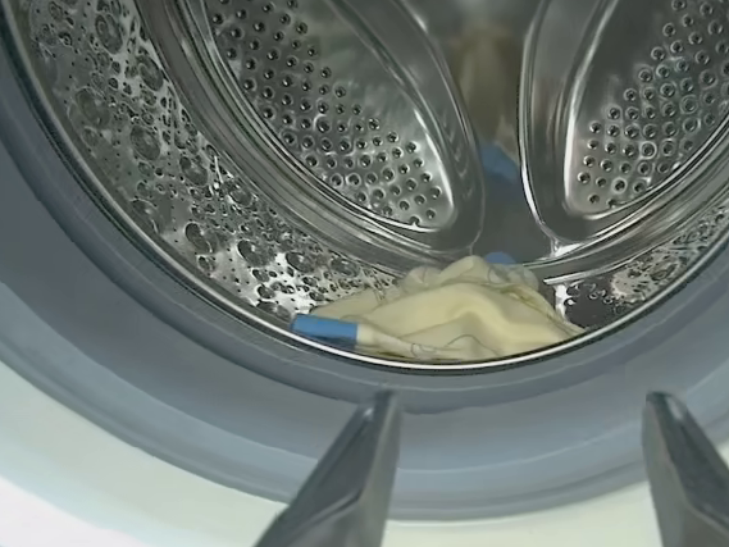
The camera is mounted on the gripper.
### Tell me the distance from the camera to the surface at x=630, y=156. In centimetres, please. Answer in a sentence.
I'd say 48.5 cm.

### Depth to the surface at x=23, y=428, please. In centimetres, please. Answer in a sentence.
It's about 27.6 cm away.

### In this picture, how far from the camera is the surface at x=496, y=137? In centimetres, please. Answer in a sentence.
It's 51.1 cm away.

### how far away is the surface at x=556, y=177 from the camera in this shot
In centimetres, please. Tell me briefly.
Depth: 51.3 cm.

